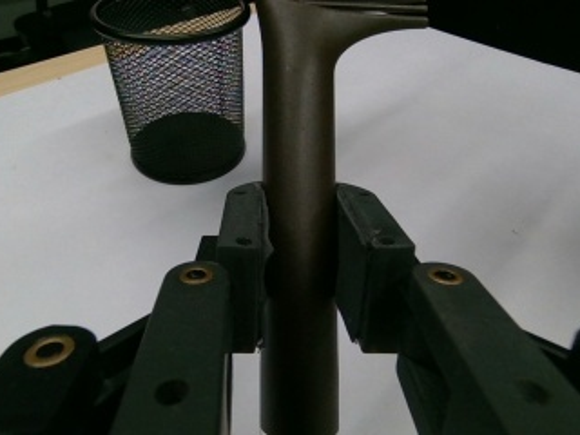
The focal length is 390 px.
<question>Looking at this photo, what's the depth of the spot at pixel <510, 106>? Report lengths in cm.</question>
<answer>About 36.4 cm</answer>
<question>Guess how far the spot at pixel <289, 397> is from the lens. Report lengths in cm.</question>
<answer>About 8.7 cm</answer>
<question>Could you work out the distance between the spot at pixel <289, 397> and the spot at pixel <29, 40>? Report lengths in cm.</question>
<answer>About 122.3 cm</answer>
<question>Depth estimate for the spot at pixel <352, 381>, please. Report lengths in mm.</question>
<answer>About 177 mm</answer>
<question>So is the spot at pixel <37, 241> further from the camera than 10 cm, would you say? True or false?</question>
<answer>True</answer>
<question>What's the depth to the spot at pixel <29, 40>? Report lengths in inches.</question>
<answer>About 38.6 in</answer>
